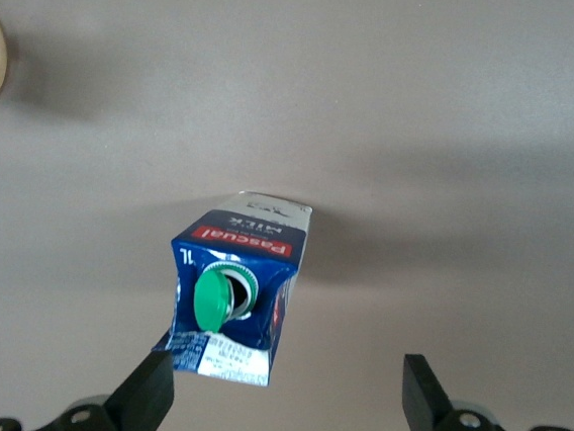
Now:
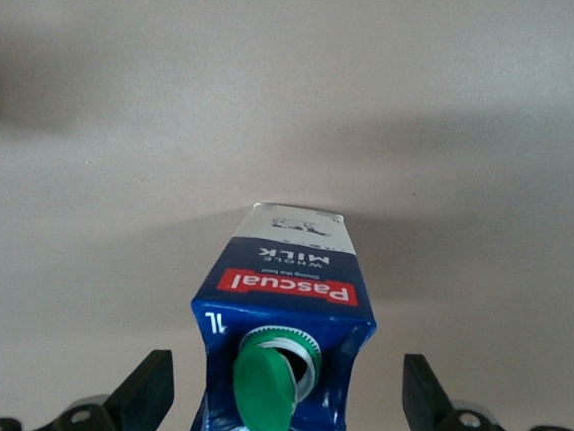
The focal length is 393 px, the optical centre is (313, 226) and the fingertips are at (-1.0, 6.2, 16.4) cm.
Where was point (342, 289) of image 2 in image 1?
[281, 246]
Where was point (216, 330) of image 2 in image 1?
[186, 261]
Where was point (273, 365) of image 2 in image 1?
[220, 283]
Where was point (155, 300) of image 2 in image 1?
[149, 265]
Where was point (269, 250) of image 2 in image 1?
[237, 219]
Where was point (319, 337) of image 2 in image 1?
[257, 273]
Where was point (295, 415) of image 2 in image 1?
[236, 326]
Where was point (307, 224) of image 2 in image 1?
[276, 208]
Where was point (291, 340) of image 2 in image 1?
[237, 272]
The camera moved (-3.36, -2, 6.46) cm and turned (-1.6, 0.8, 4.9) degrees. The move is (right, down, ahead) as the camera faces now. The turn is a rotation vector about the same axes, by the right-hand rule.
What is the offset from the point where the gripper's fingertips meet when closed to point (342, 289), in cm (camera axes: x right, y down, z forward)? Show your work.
Match in image 1: (281, 246)
Lens distortion: small
With the camera's turn undone = (281, 246) rotated by (1.6, -0.8, -4.9) degrees = (277, 238)
Parallax in x = 277 - 342 = -65 px
Pixels from centre = 277 - 313 = -36 px
Depth = (focal length × move right - pixels from centre × move ahead) / parallax = (393 × (-3.36) - (-36) × 6.46) / (-65) = (-1320.48 - (-232.56)) / (-65) = -1087.92 / (-65) = 16.7 cm
Right of the camera = (x - centre x) × depth / focal length = (342 - 313) × 16.7 / 393 = 1.2 cm
Down from the camera = (y - centre y) × depth / focal length = (289 - 226) × 16.7 / 393 = 2.7 cm
From the fingertips = (right, down, depth) - fingertips = (1.2, 2.7, 16.7) - (-1.0, 6.2, 16.4) = (2.2, -3.5, 0.3) cm
Between the fingers? no
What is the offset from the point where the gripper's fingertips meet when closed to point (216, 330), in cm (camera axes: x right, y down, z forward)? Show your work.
Match in image 1: (186, 261)
Lens distortion: small
With the camera's turn undone = (186, 261) rotated by (1.6, -0.8, -4.9) degrees = (183, 261)
Parallax in y = 261 - 330 = -69 px
Pixels from centre = 261 - 226 = 35 px
Depth = (focal length × move down - pixels from centre × move ahead) / parallax = (393 × (-2) - 35 × 6.46) / (-69) = (-786 - 226.1) / (-69) = -1012.1 / (-69) = 14.7 cm
Right of the camera = (x - centre x) × depth / focal length = (216 - 313) × 14.7 / 393 = -3.6 cm
Down from the camera = (y - centre y) × depth / focal length = (330 - 226) × 14.7 / 393 = 3.9 cm
From the fingertips = (right, down, depth) - fingertips = (-3.6, 3.9, 14.7) - (-1.0, 6.2, 16.4) = (-2.6, -2.3, -1.7) cm
Between the fingers? no
